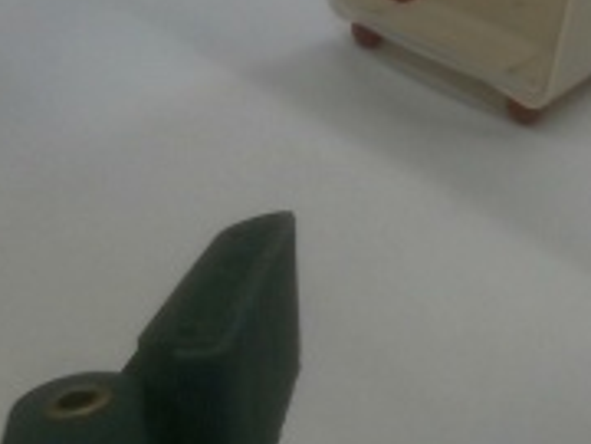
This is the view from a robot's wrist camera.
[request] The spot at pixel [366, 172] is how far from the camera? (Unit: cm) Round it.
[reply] The camera is 27 cm from the spot at pixel [366, 172].
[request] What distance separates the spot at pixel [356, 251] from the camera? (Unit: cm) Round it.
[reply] I'd say 24 cm.
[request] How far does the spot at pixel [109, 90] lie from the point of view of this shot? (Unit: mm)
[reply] 317 mm from the camera.
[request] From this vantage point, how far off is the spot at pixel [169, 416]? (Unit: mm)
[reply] Close to 71 mm.
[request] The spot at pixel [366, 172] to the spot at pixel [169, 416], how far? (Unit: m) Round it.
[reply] Close to 0.21 m.
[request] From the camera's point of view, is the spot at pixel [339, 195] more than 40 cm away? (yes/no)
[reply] No.
